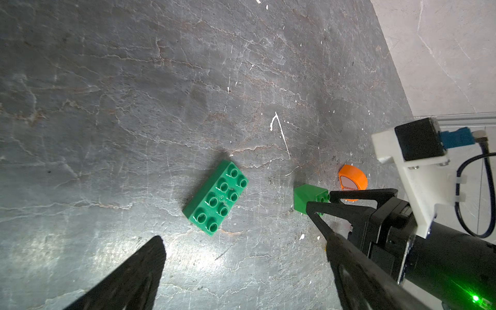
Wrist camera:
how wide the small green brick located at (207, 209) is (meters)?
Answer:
Close to 0.036 meters.
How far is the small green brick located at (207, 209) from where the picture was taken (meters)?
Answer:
Approximately 0.162 meters.
